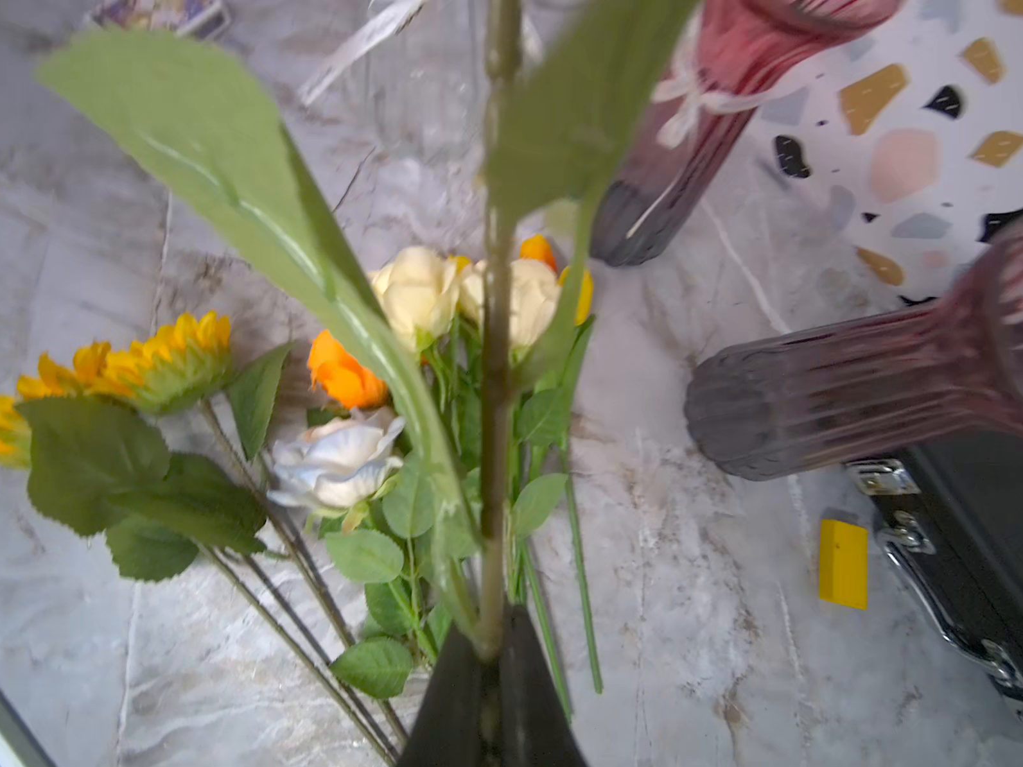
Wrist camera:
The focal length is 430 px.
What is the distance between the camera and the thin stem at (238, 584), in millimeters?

296 millimeters

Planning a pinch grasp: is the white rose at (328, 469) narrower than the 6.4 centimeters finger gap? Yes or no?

Yes

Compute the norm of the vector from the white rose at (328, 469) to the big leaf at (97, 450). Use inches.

5.4 inches

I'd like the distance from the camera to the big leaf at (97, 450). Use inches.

10.1 inches

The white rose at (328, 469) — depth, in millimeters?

257 millimeters

